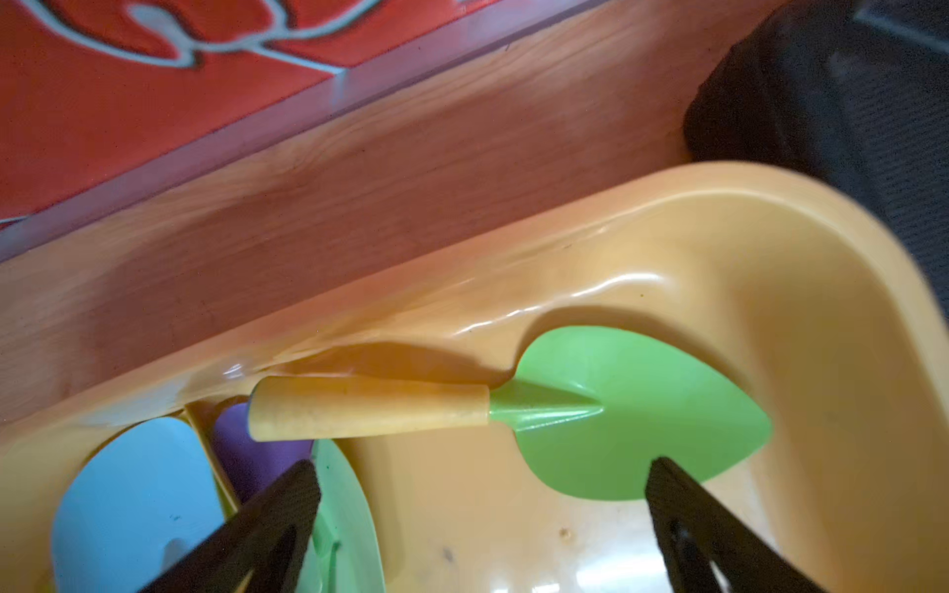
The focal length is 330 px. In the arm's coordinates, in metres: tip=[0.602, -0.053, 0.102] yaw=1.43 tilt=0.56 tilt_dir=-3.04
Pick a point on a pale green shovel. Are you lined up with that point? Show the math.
Pale green shovel: pixel (344, 513)
Spot straight below the gripper: (498, 414)
Offset right in the picture ~ -0.071 m
Offset up in the picture ~ -0.043 m
Picture right, in the arm's axes = (cos(yaw), sin(yaw)) = (cos(1.43), sin(1.43)) = (0.140, 0.990)
Picture up, in the arm's axes = (-sin(yaw), cos(yaw)) = (-0.990, 0.140)
Move = offset right * picture right + offset up * picture up = -0.071 * (0.140, 0.990) + (-0.043) * (-0.990, 0.140) = (0.033, -0.076) m
New position = tip + move = (0.602, -0.053) + (0.033, -0.076) = (0.635, -0.129) m
Distance to move = sqrt(0.033**2 + (-0.076)**2) = 0.083 m
Lined up (within 0.02 m)? 0.083 >= 0.02, so no
